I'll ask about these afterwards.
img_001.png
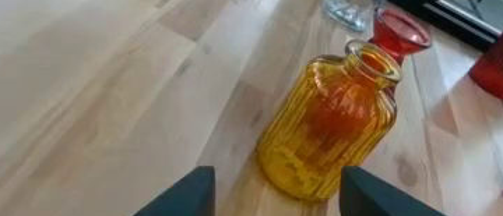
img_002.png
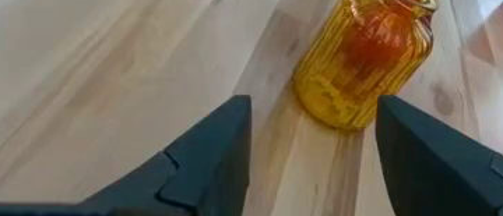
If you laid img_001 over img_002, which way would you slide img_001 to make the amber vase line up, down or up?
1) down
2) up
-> 2
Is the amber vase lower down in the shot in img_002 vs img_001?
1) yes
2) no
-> 2
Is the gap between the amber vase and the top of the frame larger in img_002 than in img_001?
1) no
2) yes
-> 1
